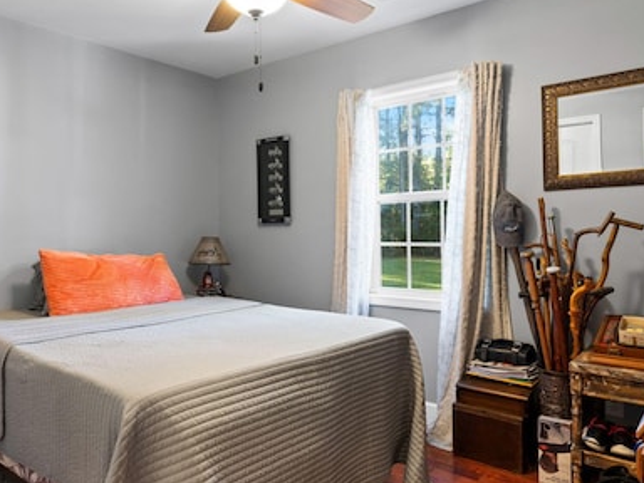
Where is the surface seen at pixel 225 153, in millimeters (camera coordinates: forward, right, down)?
(4429, -799, -724)

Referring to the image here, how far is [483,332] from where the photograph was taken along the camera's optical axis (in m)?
3.22

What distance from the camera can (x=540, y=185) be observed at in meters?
3.05

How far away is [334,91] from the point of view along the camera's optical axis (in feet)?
12.4

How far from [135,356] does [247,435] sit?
55cm

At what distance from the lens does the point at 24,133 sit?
3.16 m

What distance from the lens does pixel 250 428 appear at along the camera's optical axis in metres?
1.77

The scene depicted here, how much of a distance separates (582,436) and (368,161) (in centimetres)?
195

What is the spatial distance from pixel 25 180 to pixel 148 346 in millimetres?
1712

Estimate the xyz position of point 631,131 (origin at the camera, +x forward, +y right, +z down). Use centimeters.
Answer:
(279, 146, -53)

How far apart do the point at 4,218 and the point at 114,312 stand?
0.96 meters

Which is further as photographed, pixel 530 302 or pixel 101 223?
pixel 101 223

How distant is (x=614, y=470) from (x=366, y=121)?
7.53 feet

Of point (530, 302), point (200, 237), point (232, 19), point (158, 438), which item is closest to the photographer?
point (158, 438)

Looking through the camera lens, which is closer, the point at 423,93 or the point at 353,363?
the point at 353,363

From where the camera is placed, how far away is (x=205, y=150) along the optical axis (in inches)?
172

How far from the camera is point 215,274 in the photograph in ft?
14.5

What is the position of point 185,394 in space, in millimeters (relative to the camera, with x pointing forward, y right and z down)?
(1643, -419, 467)

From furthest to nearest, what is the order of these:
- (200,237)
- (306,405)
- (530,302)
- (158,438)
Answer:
(200,237)
(530,302)
(306,405)
(158,438)

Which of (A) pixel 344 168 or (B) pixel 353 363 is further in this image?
(A) pixel 344 168

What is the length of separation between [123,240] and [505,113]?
8.47 ft

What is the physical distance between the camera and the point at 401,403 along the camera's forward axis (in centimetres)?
253

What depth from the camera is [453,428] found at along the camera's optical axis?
303 cm
